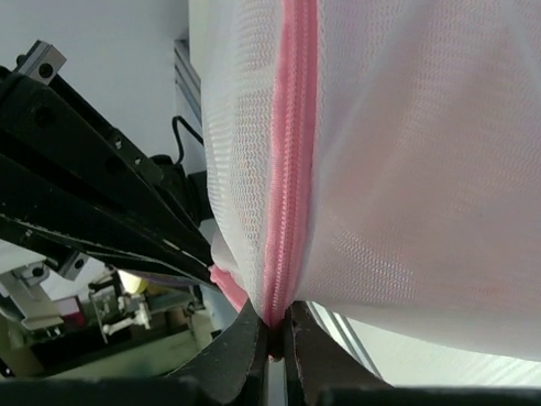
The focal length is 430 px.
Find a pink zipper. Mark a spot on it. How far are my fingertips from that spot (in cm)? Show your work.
Where the fingertips would meet: pixel (279, 294), depth ~ 14.9 cm
Pink zipper: pixel (294, 116), depth ~ 10.4 cm
Ahead = object depth - fingertip depth = 10.4 - 14.9 = -4.5 cm
Right of the fingertips ~ 0.5 cm
Down from the fingertips ~ -4.9 cm
Straight-line distance = sqrt(ahead**2 + right**2 + down**2) = sqrt((-4.5)**2 + 0.5**2 + (-4.9)**2) = 6.7 cm
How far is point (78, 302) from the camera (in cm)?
367.0
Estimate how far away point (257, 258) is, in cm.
11.6
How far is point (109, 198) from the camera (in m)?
0.181
